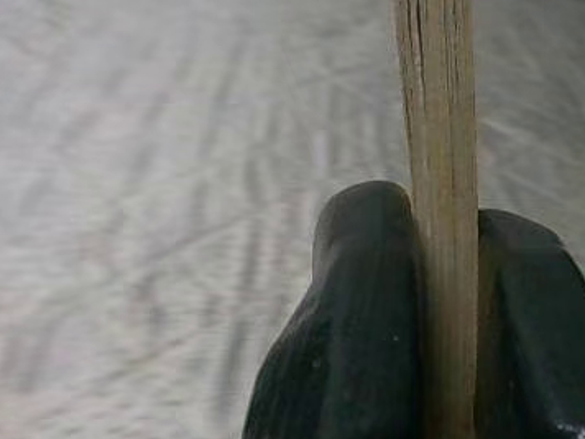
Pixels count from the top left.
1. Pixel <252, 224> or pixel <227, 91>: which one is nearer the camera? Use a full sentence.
The nearer to the camera, of pixel <252, 224> and pixel <227, 91>, is pixel <252, 224>.
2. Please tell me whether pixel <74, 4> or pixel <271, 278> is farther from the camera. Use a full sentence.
Of pixel <74, 4> and pixel <271, 278>, the more distant from the viewpoint is pixel <74, 4>.
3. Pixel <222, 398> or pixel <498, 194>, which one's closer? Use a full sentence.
Looking at pixel <498, 194> and pixel <222, 398>, the camera sits closer to pixel <222, 398>.
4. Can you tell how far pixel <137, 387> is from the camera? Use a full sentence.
From the look of it, pixel <137, 387> is 53.9 cm from the camera.
